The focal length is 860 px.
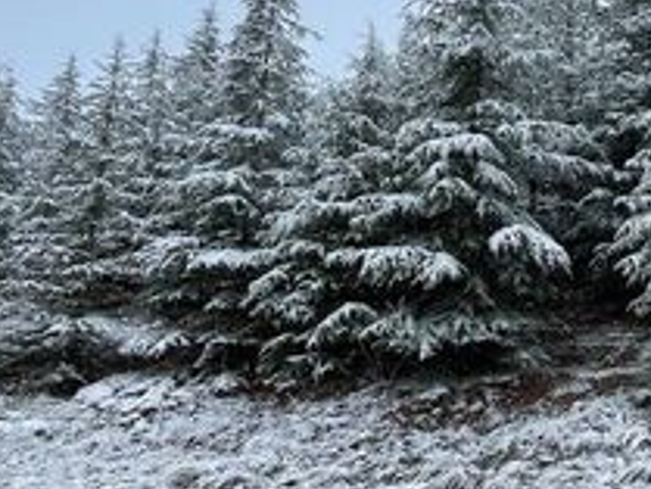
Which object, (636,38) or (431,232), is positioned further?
(636,38)

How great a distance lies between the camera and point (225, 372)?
13.5 meters

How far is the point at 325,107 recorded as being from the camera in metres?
13.8

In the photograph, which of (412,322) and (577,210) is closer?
(412,322)

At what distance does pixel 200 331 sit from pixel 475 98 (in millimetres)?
5500

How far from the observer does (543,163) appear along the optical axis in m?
12.1

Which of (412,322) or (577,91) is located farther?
(577,91)

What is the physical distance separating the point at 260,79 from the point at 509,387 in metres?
6.91

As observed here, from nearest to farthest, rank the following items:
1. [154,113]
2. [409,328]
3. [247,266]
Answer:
[409,328], [247,266], [154,113]

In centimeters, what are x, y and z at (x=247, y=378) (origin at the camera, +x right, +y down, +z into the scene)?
(-97, 193, 1329)

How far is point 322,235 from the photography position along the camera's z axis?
12.5 m

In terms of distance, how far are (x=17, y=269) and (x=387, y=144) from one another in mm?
7347

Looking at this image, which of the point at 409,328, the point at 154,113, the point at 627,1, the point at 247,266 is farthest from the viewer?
the point at 154,113

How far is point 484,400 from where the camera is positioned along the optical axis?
10.9m

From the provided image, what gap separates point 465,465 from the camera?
29.4 feet

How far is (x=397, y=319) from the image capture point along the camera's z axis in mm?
11280

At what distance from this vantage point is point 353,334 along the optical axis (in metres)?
11.6

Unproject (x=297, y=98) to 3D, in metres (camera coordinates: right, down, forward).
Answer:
(-0.34, -2.55, 15.66)

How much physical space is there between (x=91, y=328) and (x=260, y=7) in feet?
19.4

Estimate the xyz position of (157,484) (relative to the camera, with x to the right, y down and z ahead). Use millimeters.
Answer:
(-1622, 2531, 10037)

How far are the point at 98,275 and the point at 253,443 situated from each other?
585 centimetres

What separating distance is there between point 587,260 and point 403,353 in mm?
4509

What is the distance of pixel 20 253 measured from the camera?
1640cm
